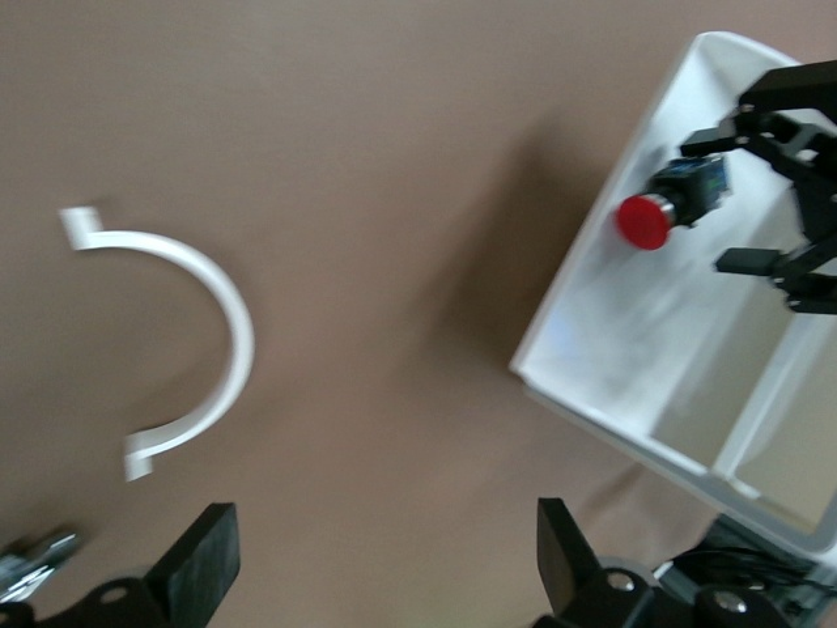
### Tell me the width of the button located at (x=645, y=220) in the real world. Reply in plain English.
The true width of the button located at (x=645, y=220) is 4.2 centimeters.

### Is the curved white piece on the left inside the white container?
No, it is lying on the brown surface outside the container.

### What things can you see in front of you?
I can see a curved white piece, a white divided container, a part with a round red end, black gripper parts and some dark cables on a brown surface.

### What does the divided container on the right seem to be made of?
White plastic

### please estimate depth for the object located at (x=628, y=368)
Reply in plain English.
From where the picture was taken, the object located at (x=628, y=368) is about 43.9 centimeters away.

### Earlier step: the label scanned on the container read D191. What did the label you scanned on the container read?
The label read D191.

